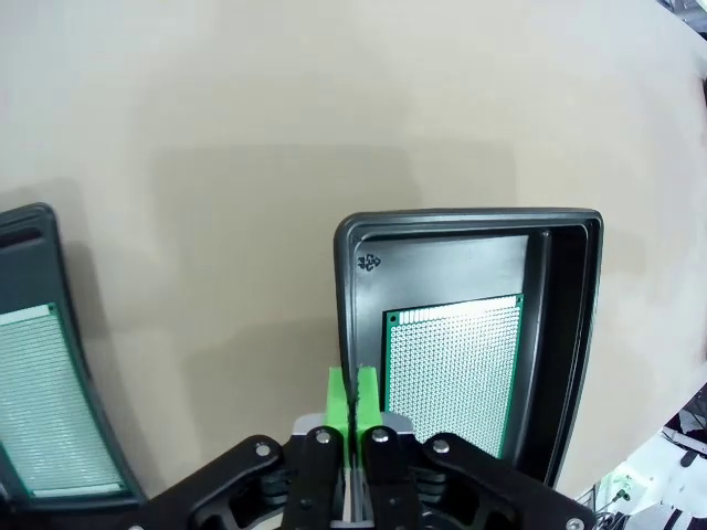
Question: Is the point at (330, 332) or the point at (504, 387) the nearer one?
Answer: the point at (504, 387)

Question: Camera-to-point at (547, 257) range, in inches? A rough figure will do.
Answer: Looks like 7 inches.

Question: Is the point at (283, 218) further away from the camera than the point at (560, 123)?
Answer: No

